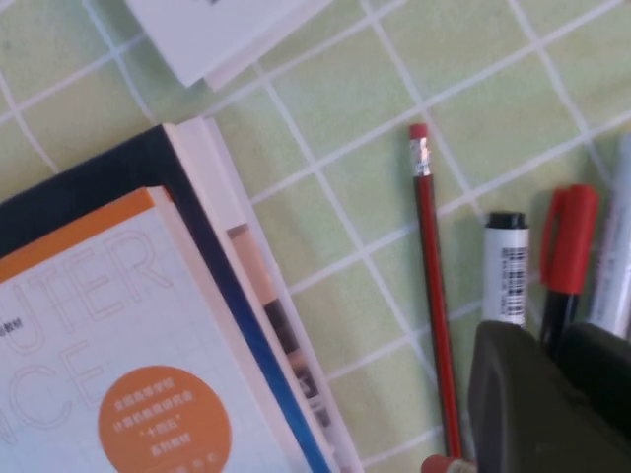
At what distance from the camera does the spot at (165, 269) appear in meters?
0.213 metres
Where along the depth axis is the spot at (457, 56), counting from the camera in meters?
0.228 metres
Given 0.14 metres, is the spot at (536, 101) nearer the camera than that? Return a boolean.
false
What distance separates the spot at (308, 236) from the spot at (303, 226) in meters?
0.004 metres
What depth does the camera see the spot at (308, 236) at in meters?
0.242 metres
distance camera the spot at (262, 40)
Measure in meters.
0.222 metres
